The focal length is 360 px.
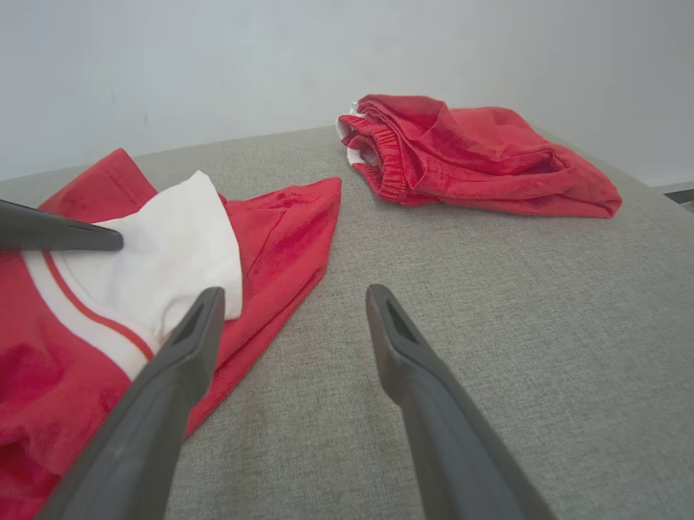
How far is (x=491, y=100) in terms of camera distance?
59.5cm

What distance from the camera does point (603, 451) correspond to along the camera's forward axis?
0.13m

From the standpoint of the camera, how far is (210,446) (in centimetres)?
12.8

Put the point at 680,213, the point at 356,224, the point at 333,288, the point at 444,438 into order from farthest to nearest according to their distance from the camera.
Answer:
the point at 680,213, the point at 356,224, the point at 333,288, the point at 444,438

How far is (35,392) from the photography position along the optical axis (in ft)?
0.36

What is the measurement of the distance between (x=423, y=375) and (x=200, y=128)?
21.68 inches

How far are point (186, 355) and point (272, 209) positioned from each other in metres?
0.16

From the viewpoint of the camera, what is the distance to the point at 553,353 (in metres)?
0.16

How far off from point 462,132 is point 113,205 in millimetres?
227

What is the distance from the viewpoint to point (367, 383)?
15.0cm

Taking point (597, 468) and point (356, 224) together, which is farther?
point (356, 224)

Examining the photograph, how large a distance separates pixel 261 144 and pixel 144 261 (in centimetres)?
22.6

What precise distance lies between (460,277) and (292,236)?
3.79 inches

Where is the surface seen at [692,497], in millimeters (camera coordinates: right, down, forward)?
(120, 82, 120)

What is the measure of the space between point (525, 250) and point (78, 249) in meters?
0.24

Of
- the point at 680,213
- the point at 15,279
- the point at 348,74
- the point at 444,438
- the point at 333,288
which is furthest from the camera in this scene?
the point at 348,74

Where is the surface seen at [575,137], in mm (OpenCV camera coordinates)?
(397, -213, 664)

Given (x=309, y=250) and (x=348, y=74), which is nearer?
(x=309, y=250)

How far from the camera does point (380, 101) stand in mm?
276

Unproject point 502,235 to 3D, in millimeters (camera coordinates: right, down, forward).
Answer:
(93, -15, 224)

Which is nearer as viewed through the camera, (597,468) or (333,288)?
(597,468)

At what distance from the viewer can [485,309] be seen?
7.12 inches

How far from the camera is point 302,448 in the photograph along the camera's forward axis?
0.13 m
